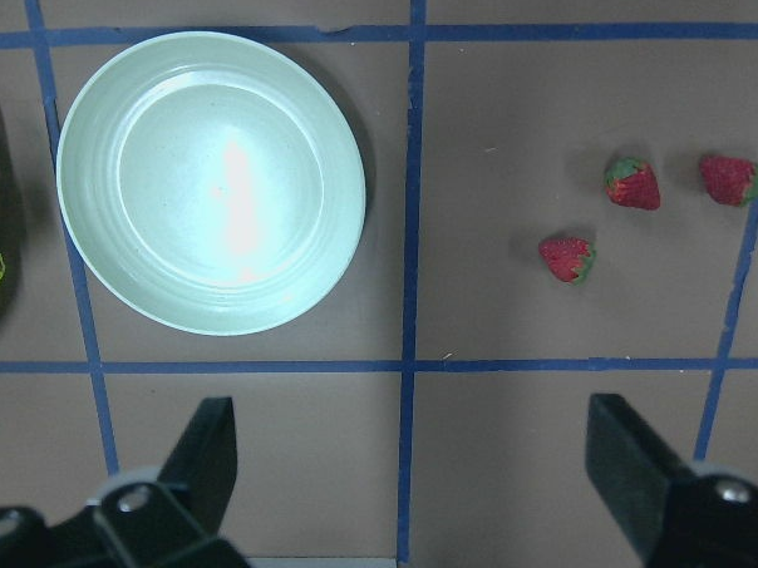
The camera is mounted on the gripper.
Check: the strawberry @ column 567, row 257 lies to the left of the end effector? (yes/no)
no
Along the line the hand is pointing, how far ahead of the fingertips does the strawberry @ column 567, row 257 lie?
approx. 0.240 metres
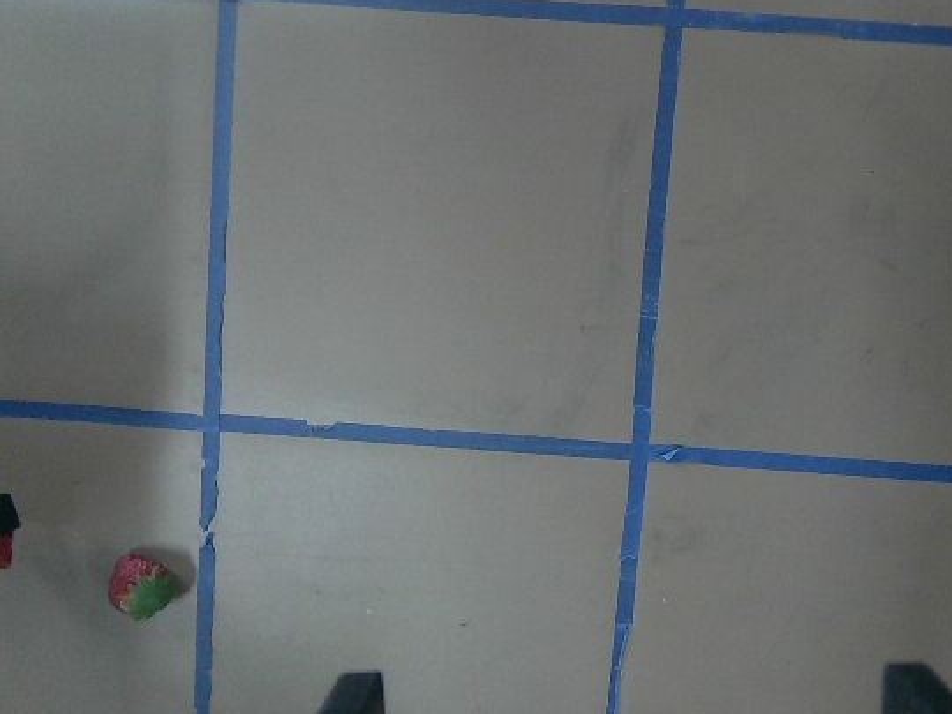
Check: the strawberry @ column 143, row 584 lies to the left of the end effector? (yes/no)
yes
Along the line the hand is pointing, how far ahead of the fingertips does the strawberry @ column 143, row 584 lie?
approx. 0.283 metres
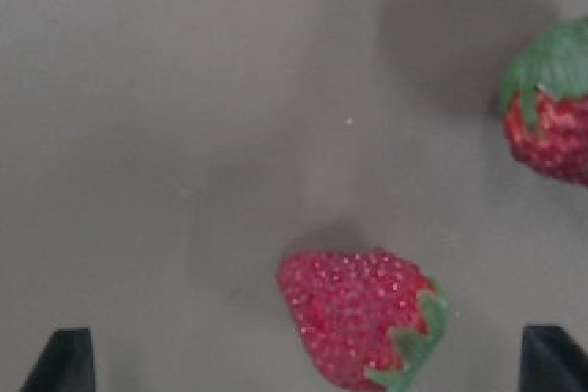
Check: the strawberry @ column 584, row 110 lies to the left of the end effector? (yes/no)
no
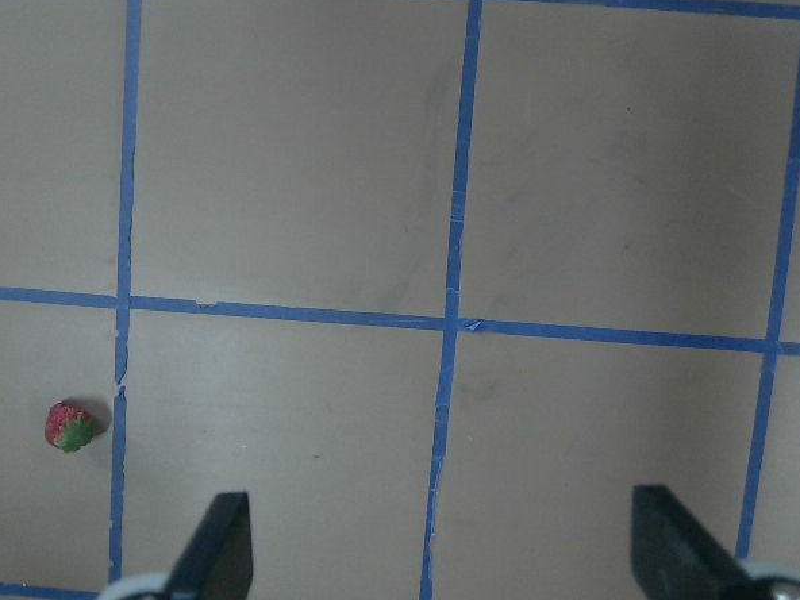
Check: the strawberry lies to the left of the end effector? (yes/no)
yes
